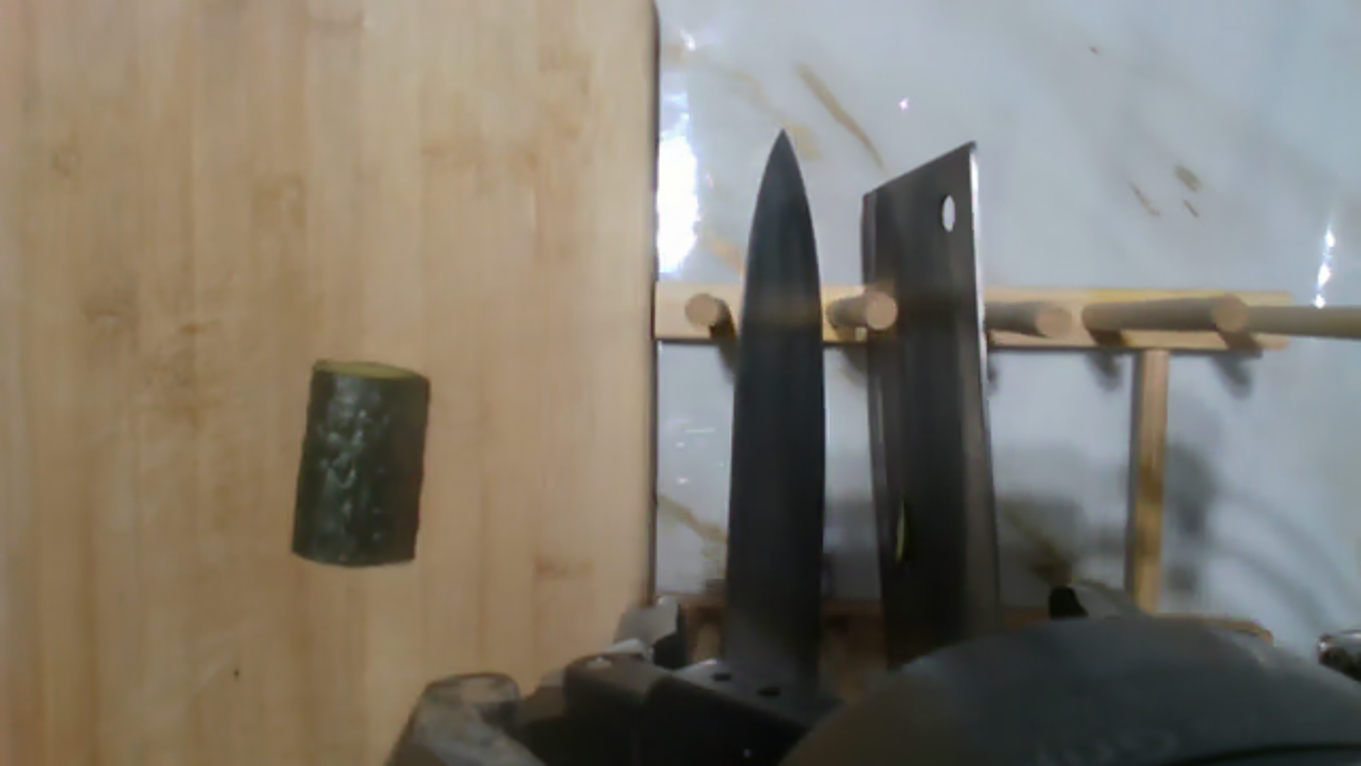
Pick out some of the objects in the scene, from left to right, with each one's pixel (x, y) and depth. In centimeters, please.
wooden cutting board: [203, 203], 33.4 cm
green cucumber piece: [360, 475], 30.5 cm
wooden rack: [1151, 324], 26.8 cm

